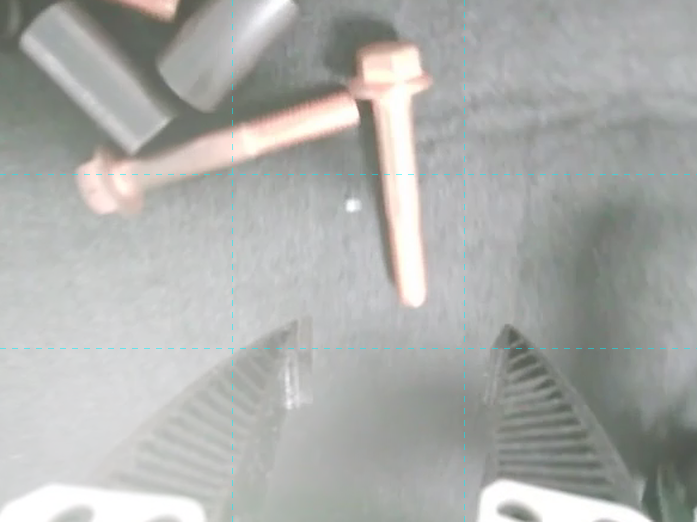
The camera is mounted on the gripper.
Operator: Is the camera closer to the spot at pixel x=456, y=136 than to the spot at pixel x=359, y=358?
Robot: yes
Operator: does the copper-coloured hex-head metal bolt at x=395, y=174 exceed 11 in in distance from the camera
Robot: no
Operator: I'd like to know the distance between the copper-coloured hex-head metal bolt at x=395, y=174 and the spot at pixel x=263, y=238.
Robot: 1.8 in
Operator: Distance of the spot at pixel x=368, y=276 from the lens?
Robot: 6.6 in
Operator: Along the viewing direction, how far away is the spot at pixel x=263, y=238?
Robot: 6.4 in
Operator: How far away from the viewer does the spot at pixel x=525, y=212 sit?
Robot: 6.2 in
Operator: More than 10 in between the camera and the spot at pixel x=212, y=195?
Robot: no
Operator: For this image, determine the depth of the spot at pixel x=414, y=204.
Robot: 6.0 in
